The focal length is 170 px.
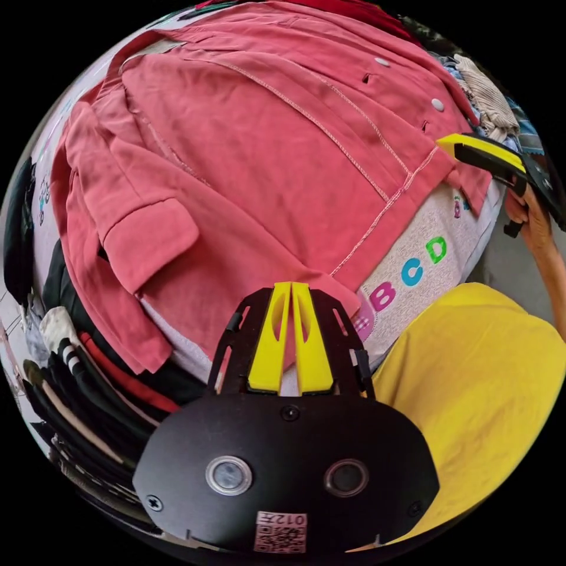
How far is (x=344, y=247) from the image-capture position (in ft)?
0.656

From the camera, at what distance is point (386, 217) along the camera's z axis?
0.187m

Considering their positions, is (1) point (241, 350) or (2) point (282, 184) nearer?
(1) point (241, 350)

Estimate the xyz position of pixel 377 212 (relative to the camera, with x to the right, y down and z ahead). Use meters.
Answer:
(0.123, -0.099, 0.185)

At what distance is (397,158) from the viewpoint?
158mm

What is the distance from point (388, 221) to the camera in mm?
189

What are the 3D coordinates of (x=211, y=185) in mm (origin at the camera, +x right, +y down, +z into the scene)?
(-86, -120, 162)

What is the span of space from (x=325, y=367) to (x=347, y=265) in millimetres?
167

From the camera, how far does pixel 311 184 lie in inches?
6.76

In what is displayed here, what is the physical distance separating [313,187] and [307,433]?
0.700ft

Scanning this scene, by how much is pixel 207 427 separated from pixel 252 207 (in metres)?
0.192

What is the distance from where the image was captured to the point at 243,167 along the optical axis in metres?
0.159

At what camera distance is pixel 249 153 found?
15.4 cm

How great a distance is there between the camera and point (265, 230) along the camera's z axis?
179mm

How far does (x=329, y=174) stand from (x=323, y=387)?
212 mm

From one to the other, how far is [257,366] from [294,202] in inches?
6.85

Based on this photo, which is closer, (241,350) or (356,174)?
(241,350)

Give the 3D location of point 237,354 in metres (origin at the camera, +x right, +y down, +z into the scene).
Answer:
(-0.022, 0.031, 0.072)

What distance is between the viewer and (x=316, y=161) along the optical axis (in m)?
0.163

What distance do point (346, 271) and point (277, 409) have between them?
195 millimetres
